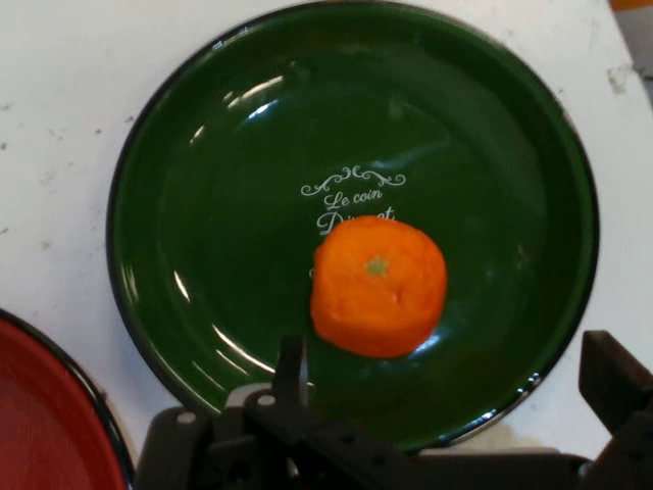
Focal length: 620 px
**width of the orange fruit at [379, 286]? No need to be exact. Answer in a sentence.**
The real width of the orange fruit at [379, 286] is roughly 0.06 m.

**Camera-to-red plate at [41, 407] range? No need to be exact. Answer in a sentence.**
The camera's distance to the red plate at [41, 407] comes out to 0.28 m.

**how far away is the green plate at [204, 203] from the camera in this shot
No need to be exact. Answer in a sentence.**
The z-distance from the camera to the green plate at [204, 203] is 0.31 m.

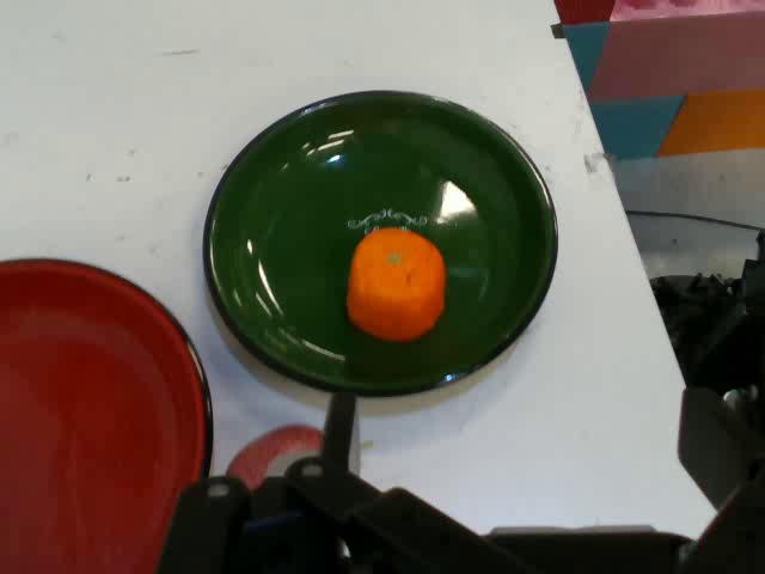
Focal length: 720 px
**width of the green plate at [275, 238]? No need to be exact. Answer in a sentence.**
The real width of the green plate at [275, 238] is roughly 0.22 m.

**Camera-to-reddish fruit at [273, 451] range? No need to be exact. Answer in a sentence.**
The camera's distance to the reddish fruit at [273, 451] comes out to 0.37 m.

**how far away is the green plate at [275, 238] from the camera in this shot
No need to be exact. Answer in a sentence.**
The z-distance from the camera to the green plate at [275, 238] is 0.49 m.

